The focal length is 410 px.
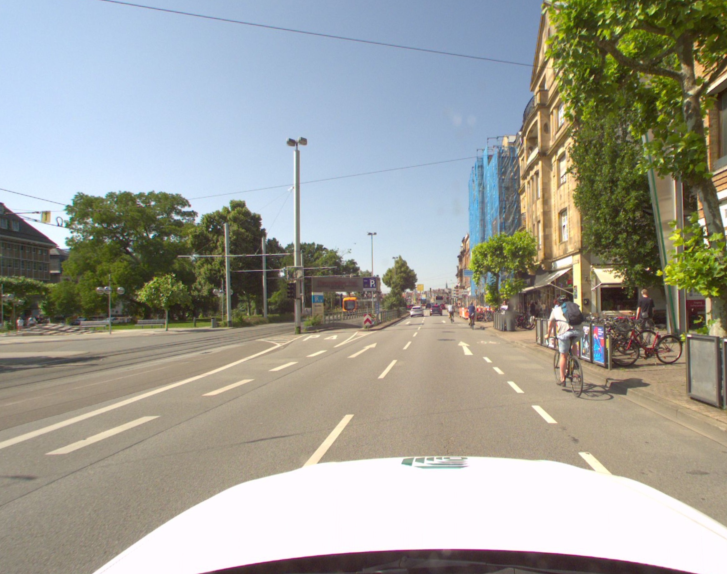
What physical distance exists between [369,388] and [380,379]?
101 cm

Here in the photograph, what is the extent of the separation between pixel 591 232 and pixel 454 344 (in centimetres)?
908

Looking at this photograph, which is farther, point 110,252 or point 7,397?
point 110,252

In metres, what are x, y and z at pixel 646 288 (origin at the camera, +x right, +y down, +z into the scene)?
(9.29, 0.03, 11.94)

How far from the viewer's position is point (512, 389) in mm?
7008

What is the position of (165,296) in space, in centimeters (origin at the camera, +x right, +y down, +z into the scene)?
(-1620, 89, 3732)

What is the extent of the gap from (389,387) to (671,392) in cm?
479

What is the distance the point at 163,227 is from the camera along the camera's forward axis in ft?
211

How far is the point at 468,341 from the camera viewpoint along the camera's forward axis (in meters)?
16.6

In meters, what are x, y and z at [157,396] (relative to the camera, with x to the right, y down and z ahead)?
(-4.01, 2.18, 8.84)

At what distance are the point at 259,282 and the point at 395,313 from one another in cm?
1905

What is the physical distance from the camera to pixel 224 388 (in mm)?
9127

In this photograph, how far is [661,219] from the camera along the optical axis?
39.5 feet

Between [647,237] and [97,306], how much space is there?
62891 mm

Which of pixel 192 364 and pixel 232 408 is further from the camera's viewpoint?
pixel 192 364

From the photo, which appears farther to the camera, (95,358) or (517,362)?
(95,358)

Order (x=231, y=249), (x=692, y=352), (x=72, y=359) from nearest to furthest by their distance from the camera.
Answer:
1. (x=692, y=352)
2. (x=72, y=359)
3. (x=231, y=249)

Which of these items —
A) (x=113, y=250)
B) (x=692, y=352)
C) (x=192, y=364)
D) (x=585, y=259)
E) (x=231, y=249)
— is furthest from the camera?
(x=113, y=250)

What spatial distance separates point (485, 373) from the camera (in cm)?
875

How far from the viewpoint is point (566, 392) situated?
659 cm

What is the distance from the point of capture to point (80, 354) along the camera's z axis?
67.4 feet

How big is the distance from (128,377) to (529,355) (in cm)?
1161

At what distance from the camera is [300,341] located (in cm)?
2089
